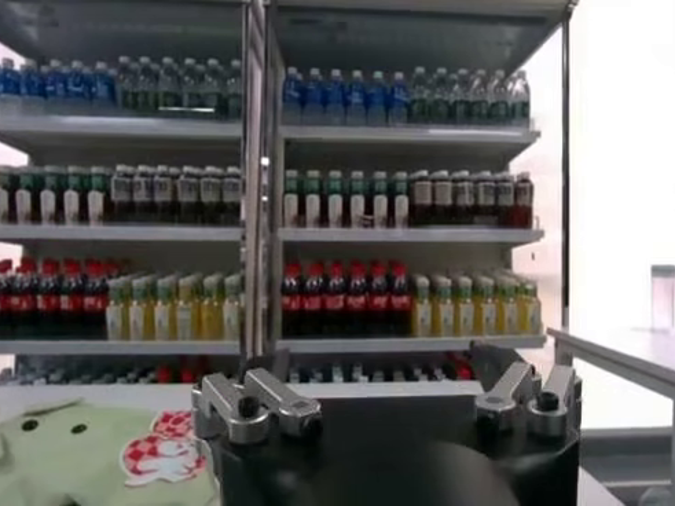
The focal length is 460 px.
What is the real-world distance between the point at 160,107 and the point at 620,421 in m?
2.349

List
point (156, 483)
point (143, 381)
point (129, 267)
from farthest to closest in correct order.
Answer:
point (129, 267) → point (143, 381) → point (156, 483)

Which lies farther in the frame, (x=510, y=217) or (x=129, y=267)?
(x=129, y=267)

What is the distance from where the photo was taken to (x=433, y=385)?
754mm

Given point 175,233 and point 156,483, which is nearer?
point 156,483

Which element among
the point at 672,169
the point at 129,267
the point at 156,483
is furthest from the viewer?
the point at 672,169

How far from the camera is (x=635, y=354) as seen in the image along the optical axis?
0.926 meters

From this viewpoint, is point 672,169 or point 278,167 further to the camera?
point 672,169

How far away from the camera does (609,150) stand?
2.009m

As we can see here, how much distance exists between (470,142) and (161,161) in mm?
1184

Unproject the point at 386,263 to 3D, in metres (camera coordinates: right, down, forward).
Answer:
(0.193, 0.040, 1.743)

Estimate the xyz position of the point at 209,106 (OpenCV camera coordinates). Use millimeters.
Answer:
(-415, -479, 1533)

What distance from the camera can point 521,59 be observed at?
5.468 ft

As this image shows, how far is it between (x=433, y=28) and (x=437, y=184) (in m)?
0.538

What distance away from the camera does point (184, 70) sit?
1532 mm

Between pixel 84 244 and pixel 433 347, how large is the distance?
134.0 cm

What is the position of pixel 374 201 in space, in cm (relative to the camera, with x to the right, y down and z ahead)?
(12.4, -16.8, 148.8)

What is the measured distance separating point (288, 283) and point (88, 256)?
33.13 inches

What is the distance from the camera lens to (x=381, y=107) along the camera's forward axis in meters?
1.529

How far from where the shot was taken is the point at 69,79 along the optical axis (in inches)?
60.19

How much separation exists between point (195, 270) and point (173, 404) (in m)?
1.164

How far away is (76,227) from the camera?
4.822 ft

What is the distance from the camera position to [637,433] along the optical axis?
2.023 meters
